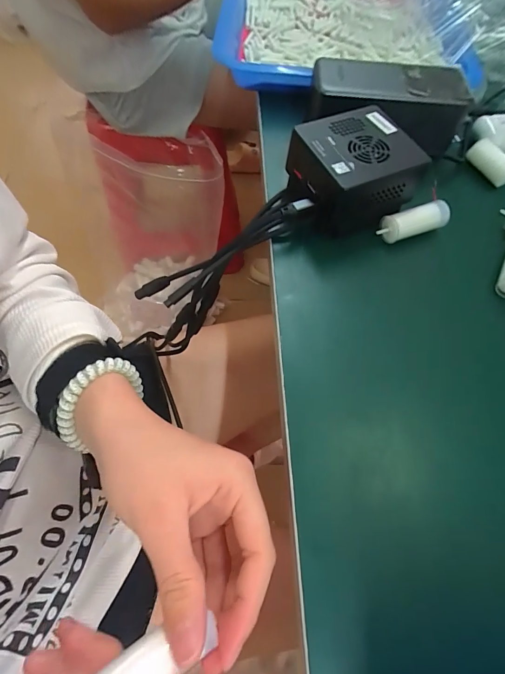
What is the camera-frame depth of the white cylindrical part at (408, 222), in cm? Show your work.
Edge pixels: (376, 234), (450, 210)
Real size across the line of sight ≈ 6.0 cm
Apparent size = √((450 - 376)² + (234 - 210)²) = 78 px
Focal length ≈ 340 px
Depth = focal length · real size / apparent size = 340 · 6.0 / 78 = 26.2 cm
